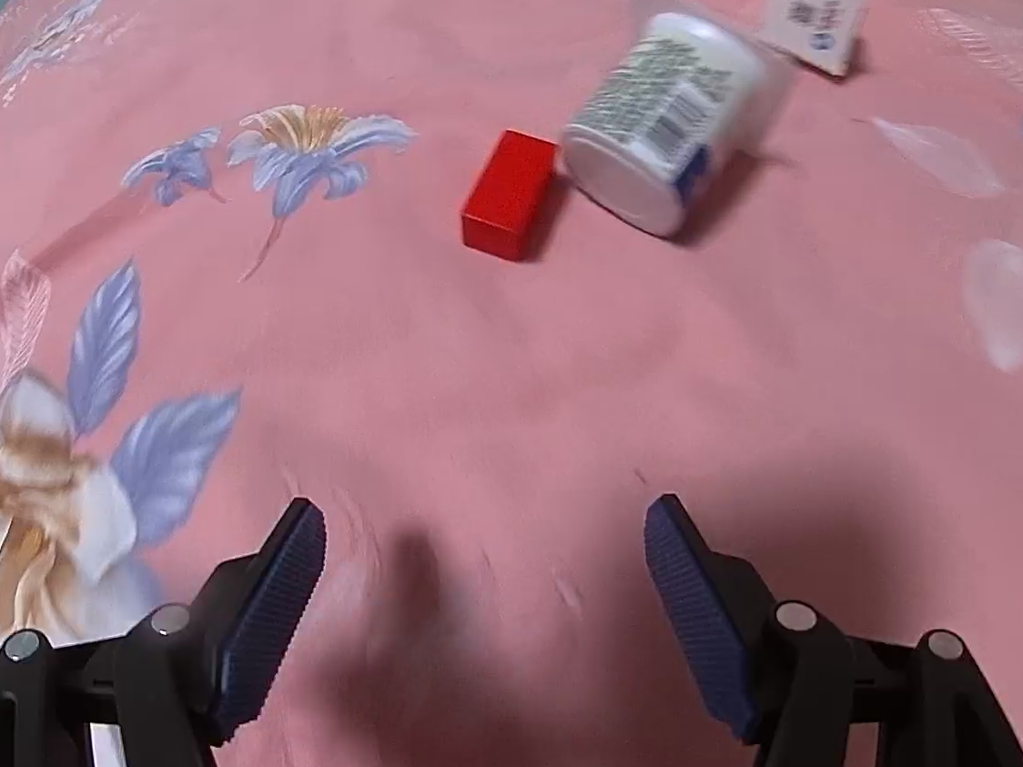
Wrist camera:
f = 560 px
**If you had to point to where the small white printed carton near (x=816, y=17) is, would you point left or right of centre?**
right

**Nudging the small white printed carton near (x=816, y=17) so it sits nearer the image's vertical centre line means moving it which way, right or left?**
left

